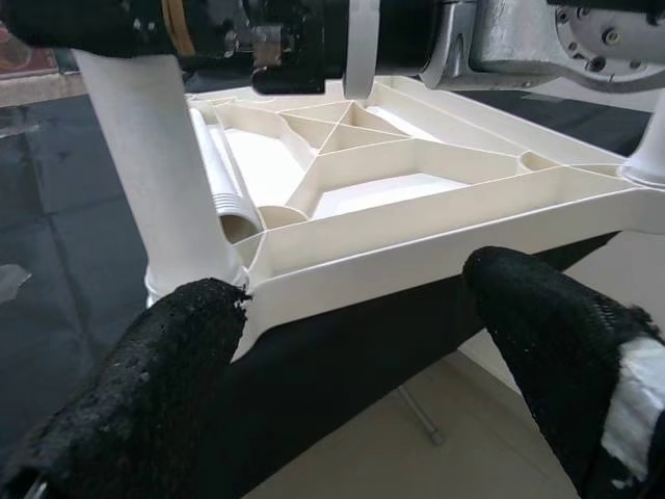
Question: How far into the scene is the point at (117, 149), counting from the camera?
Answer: 177 millimetres.

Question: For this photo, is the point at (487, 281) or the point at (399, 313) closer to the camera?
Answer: The point at (487, 281).

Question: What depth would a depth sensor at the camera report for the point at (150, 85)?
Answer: 163 millimetres.

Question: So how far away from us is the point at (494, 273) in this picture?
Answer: 91 millimetres.

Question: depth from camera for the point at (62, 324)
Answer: 274 millimetres.

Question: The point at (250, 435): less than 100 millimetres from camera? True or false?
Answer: False.

